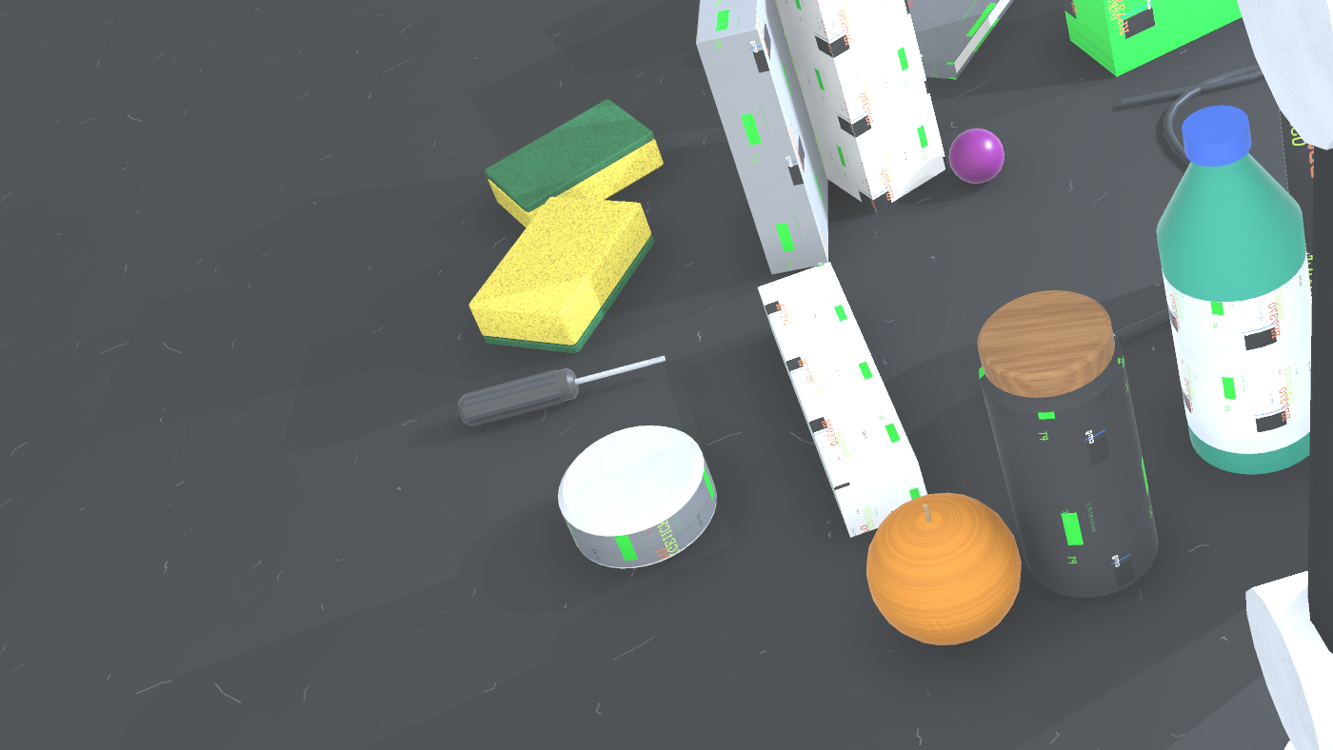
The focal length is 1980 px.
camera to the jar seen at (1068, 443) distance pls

907 millimetres

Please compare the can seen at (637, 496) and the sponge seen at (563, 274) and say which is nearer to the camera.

the can

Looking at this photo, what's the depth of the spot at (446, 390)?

1261 millimetres

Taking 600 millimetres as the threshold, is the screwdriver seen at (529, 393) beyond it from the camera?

yep

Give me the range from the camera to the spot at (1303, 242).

941 millimetres

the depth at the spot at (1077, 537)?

947 millimetres

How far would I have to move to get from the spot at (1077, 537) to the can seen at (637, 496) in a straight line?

252 millimetres

